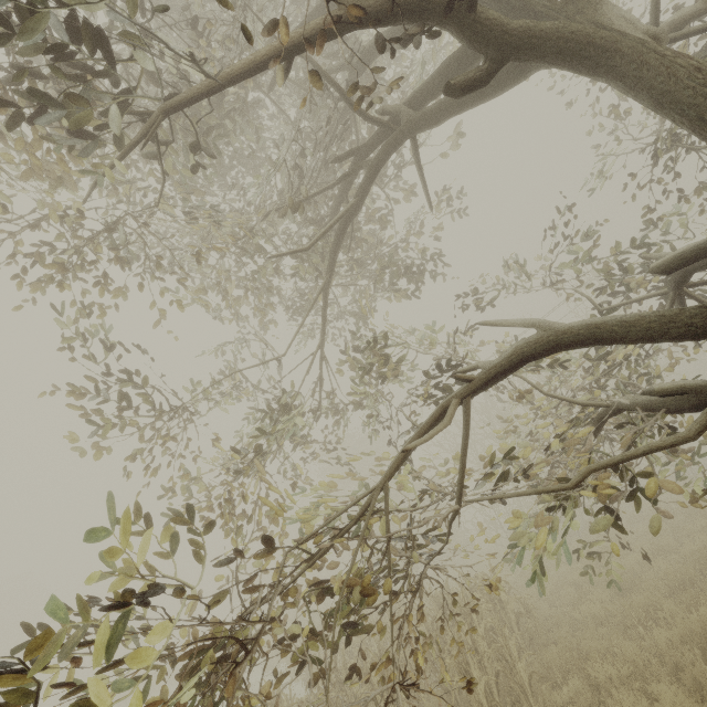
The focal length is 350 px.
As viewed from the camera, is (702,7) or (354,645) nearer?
(702,7)

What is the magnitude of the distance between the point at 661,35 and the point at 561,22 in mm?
1234

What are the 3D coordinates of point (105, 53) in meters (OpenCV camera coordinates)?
(-1.60, -1.94, 2.28)

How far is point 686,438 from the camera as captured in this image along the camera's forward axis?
2502 millimetres

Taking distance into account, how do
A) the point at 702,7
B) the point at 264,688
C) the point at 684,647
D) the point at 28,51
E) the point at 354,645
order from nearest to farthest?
the point at 28,51, the point at 264,688, the point at 702,7, the point at 684,647, the point at 354,645

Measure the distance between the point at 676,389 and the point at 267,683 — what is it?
12.1 ft

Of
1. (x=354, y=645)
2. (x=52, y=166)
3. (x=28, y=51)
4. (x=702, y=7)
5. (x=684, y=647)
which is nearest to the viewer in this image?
(x=28, y=51)

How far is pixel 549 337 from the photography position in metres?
2.69

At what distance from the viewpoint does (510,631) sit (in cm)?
789

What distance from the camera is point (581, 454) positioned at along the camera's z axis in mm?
3449

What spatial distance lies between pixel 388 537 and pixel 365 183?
4151 millimetres

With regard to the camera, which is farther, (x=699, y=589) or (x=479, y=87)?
(x=699, y=589)

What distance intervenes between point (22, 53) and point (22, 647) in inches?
173

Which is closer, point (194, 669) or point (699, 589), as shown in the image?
point (194, 669)

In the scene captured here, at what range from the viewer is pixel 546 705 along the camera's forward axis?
559 cm

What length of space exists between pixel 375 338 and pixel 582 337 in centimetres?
264

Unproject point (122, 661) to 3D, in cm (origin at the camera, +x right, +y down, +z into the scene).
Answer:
(-124, 165, 189)

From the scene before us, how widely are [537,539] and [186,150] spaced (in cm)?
611

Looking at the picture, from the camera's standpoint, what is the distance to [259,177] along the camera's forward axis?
471 centimetres

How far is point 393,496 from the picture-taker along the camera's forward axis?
90.1 ft

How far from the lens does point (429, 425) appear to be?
122 inches

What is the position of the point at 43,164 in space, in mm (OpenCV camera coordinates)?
(-3053, -1866, 3482)

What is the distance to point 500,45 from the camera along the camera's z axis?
2.53m
